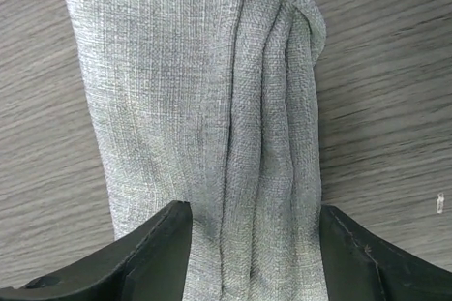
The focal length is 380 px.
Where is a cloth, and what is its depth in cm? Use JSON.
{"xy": [199, 31], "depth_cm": 13.7}
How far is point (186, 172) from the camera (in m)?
0.150
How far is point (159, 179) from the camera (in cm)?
15.4
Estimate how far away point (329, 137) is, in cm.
15.0
